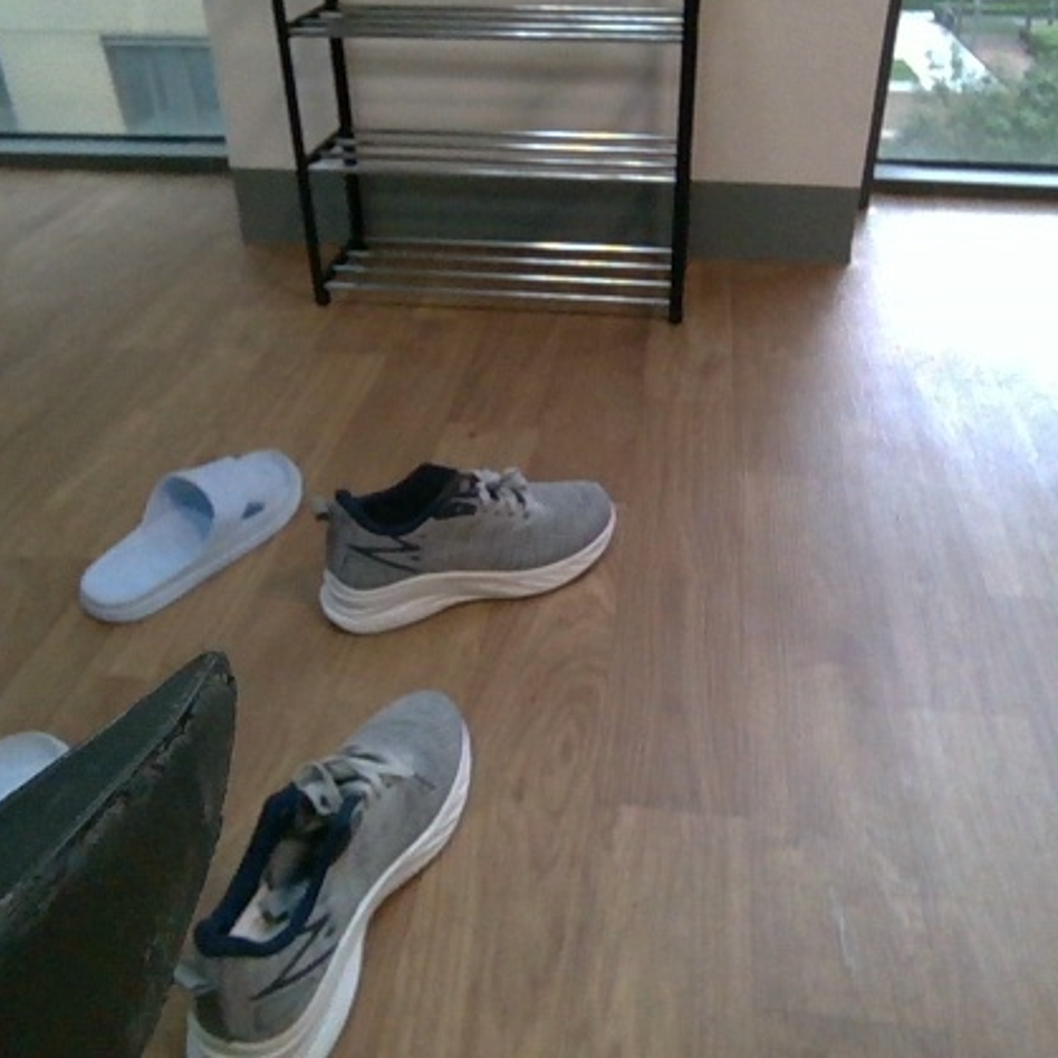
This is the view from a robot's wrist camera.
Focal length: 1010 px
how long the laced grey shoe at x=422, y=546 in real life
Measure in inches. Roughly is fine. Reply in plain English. 10 inches end to end.
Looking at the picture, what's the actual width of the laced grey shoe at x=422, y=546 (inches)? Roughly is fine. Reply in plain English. Best guess: 4 inches.
